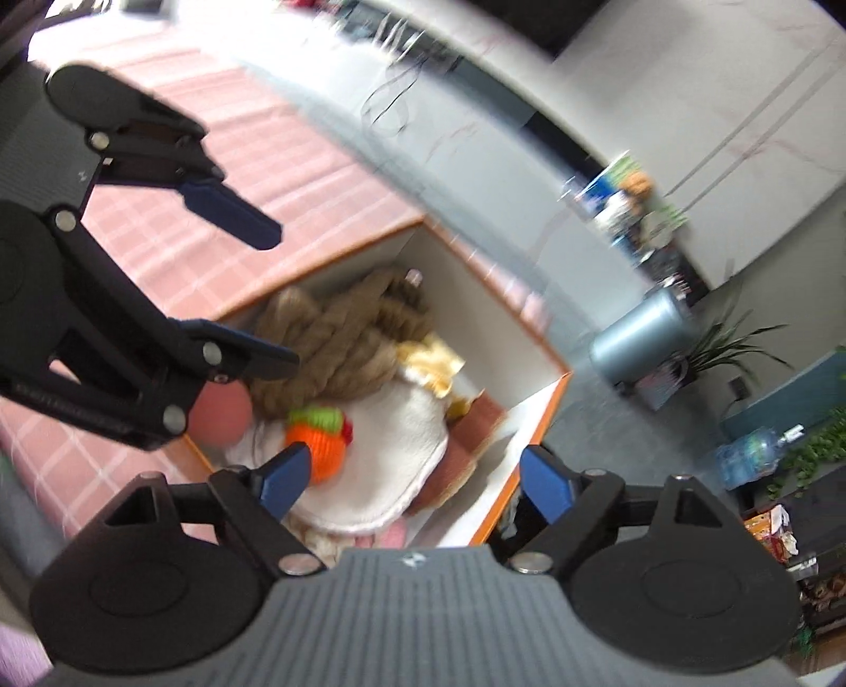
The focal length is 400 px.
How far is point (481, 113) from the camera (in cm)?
139.3
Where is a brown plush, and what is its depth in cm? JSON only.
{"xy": [342, 340], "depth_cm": 28.3}
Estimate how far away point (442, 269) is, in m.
0.383
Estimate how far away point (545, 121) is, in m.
1.382
